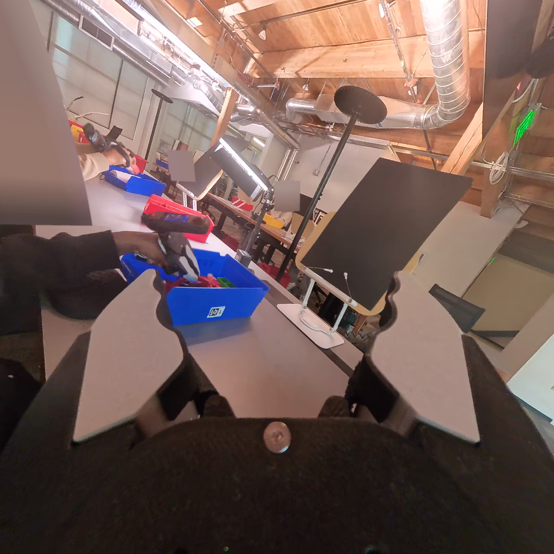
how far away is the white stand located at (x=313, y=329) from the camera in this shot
759 mm
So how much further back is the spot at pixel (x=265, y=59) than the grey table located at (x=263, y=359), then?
3936 mm
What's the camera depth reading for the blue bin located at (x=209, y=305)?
505 mm
